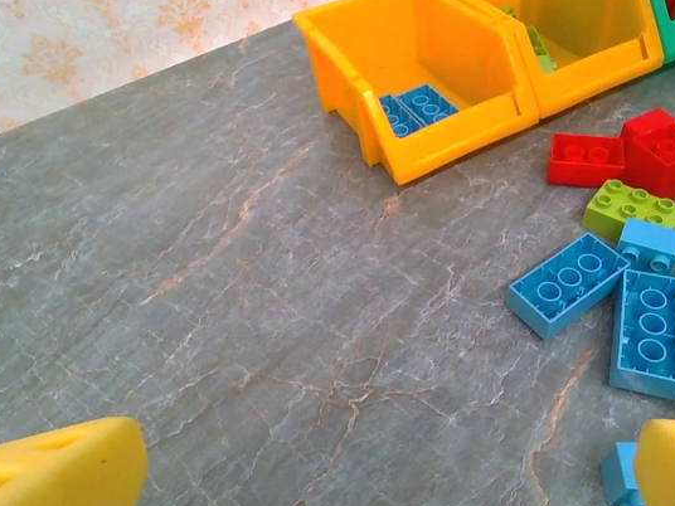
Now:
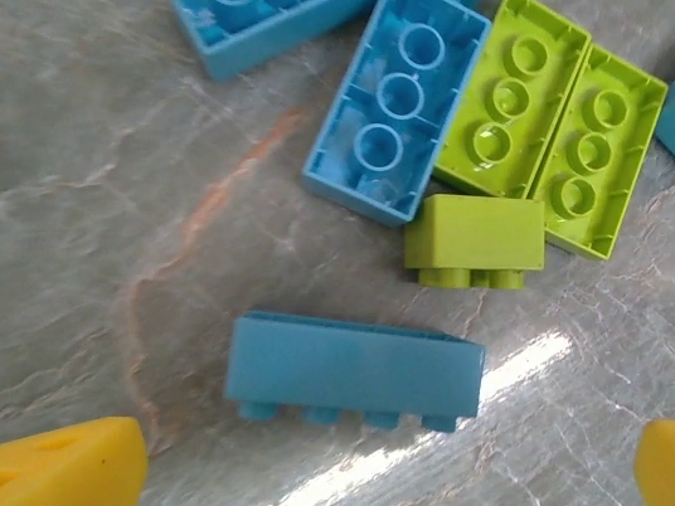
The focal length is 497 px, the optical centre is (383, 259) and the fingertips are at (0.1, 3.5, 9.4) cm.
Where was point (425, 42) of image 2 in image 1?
[654, 296]
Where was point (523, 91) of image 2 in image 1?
out of view
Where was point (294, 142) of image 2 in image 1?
[594, 365]
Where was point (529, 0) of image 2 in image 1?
out of view
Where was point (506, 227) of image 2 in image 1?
out of view
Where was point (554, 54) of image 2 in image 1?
out of view
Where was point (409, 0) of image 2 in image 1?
[636, 280]
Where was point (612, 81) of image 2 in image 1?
out of view
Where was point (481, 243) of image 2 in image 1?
out of view
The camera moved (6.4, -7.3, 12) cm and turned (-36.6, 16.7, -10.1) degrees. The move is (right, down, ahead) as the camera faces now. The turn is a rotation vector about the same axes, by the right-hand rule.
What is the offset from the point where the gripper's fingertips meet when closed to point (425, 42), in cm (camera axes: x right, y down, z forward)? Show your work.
In image 1: (654, 296)
Lens distortion: small
With the camera's turn undone = (654, 296) rotated by (36.6, -16.7, 10.1) degrees = (527, 0)
Parallax in x = 527 − 425 = 102 px
Pixels from centre = 527 − 383 = 144 px
Depth = (focal length × move right − pixels from centre × move ahead) ÷ parallax = (497 × 6.4 − 144 × 12) ÷ 102 = (3180.8 − 1728) ÷ 102 = 1452.8 ÷ 102 = 14.2 cm
Right of the camera = (x − centre x) × depth ÷ focal length = (425 − 383) × 14.2 ÷ 497 = 1.2 cm
Down from the camera = (y − centre y) × depth ÷ focal length = (42 − 259) × 14.2 ÷ 497 = -6.2 cm
From the fingertips = (right, down, depth) − fingertips = (1.2, -6.2, 14.2) − (0.1, 3.5, 9.4) = (1.1, -9.7, 4.8) cm
If I closed now, would that point be between the fingertips? no
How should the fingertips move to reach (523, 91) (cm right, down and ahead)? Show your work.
In image 1: out of view, so can't triangulate
Depth ≈ 15.6 cm
Right of the camera = (x − centre x) × depth ÷ focal length = (523 − 383) × 15.6 ÷ 497 = 4.4 cm
Down from the camera = (y − centre y) × depth ÷ focal length = (91 − 259) × 15.6 ÷ 497 = -5.3 cm
From the fingertips = (right, down, depth) − fingertips = (4.4, -5.3, 15.6) − (0.1, 3.5, 9.4) = (4.3, -8.8, 6.2) cm
If I closed now, would that point be between the fingertips? no
